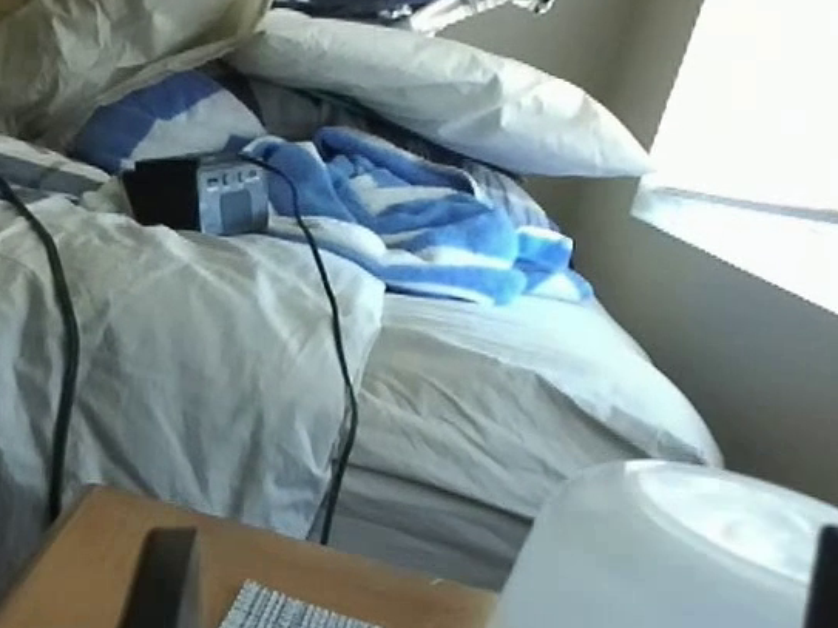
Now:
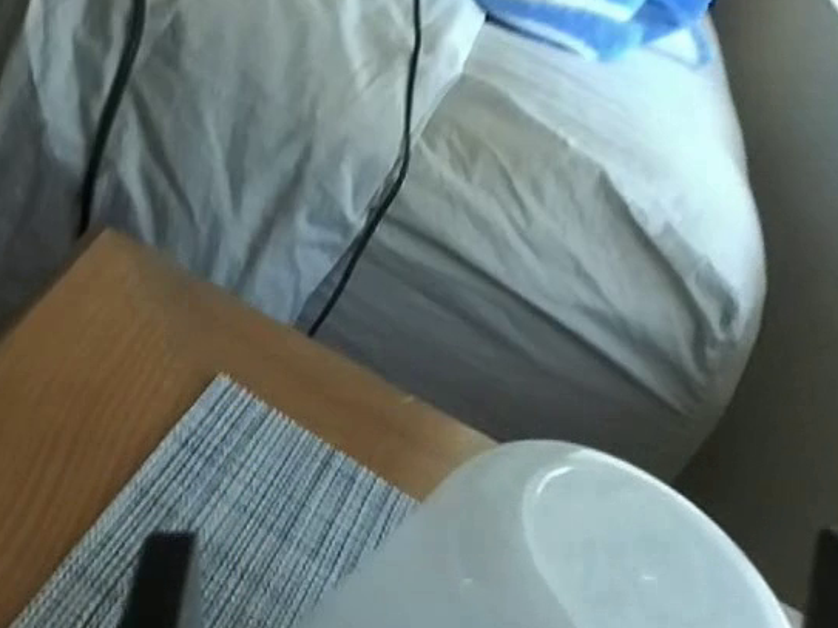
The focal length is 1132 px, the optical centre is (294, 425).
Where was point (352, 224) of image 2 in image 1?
[319, 478]
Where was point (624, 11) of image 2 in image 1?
[503, 262]
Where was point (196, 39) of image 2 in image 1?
[131, 344]
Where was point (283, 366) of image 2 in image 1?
[306, 570]
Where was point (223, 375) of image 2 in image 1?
[250, 583]
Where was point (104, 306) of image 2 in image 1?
[112, 544]
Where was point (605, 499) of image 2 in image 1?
[709, 487]
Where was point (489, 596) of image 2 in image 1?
[640, 580]
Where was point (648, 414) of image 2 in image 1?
hidden
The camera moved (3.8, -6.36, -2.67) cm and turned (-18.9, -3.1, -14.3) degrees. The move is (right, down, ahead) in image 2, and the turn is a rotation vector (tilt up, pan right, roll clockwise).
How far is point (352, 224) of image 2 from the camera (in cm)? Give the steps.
In image 1: (319, 478)
Lens distortion: small
With the camera's turn undone = (319, 478) rotated by (18.9, 3.1, 14.3) degrees = (416, 112)
Parallax in y = 112 − 224 = -112 px
Pixels from centre = 112 − 425 = -313 px
Depth = (focal length × move down − pixels from centre × move ahead) ÷ parallax = (1132 × (-6.36) − (-313) × (-2.67)) ÷ (-112) = (-7199.52 − 835.71) ÷ (-112) = -8035.23 ÷ (-112) = 71.7 cm
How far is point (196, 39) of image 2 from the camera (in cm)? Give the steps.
In image 1: (131, 344)
Lens distortion: small
With the camera's turn undone = (131, 344) rotated by (18.9, 3.1, 14.3) degrees = (258, -84)
Parallax in y = -84 − 39 = -123 px
Pixels from centre = -84 − 425 = -509 px
Depth = (focal length × move down − pixels from centre × move ahead) ÷ parallax = (1132 × (-6.36) − (-509) × (-2.67)) ÷ (-123) = (-7199.52 − 1359.03) ÷ (-123) = -8558.55 ÷ (-123) = 69.6 cm
